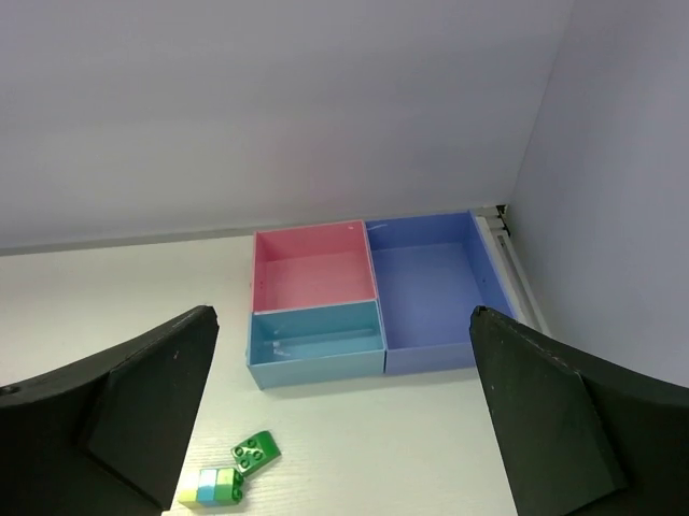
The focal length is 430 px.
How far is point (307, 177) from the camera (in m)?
0.700
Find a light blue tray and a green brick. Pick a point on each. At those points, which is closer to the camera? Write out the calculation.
Light blue tray: pixel (315, 342), depth: about 59.1 cm
Green brick: pixel (254, 452), depth: about 48.6 cm
Comparison: 48.6 < 59.1
Closer: green brick
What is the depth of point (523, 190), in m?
0.688
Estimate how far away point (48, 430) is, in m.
0.068
